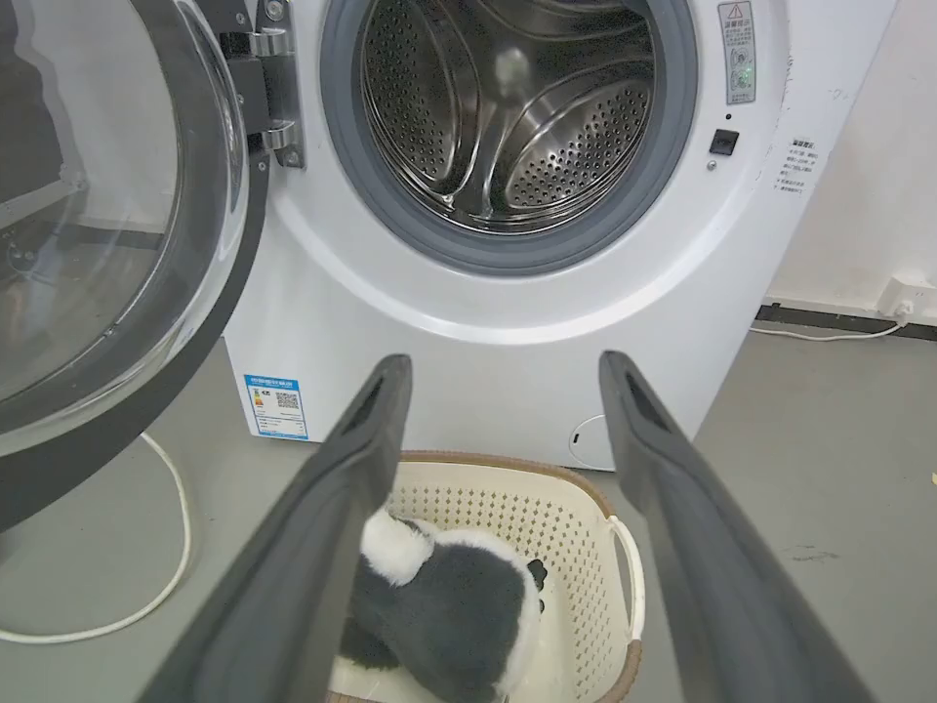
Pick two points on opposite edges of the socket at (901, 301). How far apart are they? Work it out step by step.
Actual size ≈ 11.7 cm
Edges: (891, 318), (919, 274)
Size in the image = √((919 − 891)² + (318 − 274)²) = 52 px
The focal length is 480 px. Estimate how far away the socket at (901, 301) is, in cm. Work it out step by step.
Depth = focal length × actual size ÷ size in the image = 480 × 11.7 ÷ 52 = 108.0 cm
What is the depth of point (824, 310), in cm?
112.8
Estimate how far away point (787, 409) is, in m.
0.899
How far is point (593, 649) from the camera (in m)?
0.434
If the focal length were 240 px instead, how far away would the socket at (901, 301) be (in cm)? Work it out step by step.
Depth = focal length × actual size ÷ size in the image = 240 × 11.7 ÷ 52 = 54.0 cm
